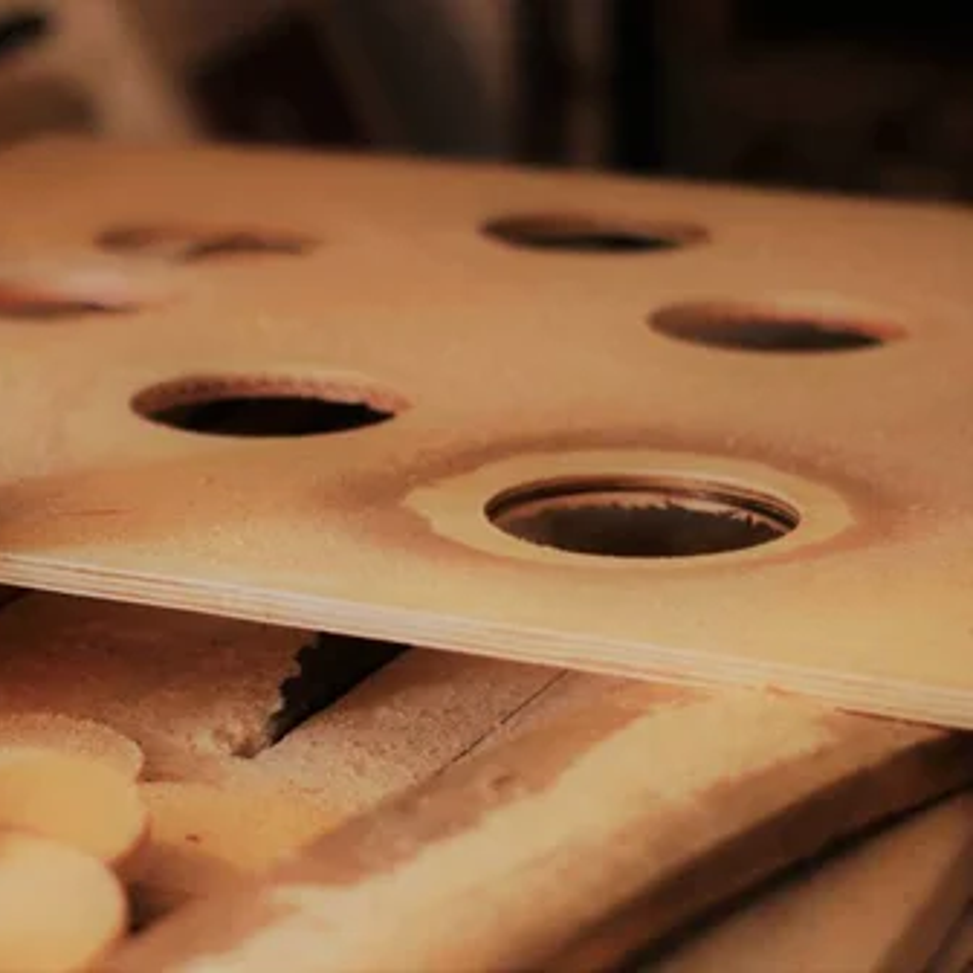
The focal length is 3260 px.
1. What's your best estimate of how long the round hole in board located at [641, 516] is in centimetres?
about 8.3 cm
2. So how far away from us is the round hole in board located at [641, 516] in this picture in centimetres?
about 86.8 cm
